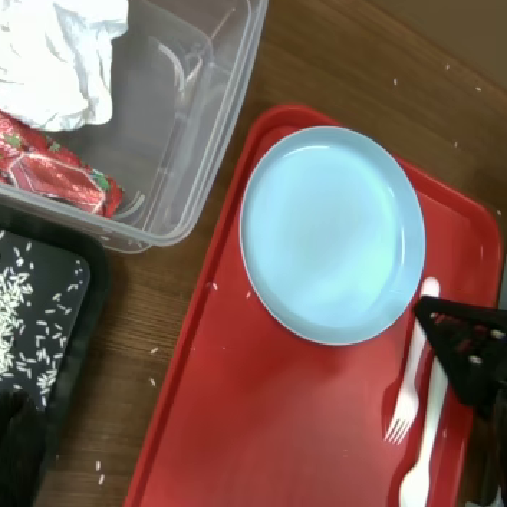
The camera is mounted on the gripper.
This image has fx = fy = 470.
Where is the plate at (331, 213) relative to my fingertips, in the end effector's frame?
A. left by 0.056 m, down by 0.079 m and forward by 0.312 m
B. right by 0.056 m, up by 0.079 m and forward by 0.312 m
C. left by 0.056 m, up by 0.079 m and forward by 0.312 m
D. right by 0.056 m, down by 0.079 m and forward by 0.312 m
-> D. right by 0.056 m, down by 0.079 m and forward by 0.312 m
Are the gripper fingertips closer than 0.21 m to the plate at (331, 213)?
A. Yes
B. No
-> B. No
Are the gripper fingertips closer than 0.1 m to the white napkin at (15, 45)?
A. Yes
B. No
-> B. No
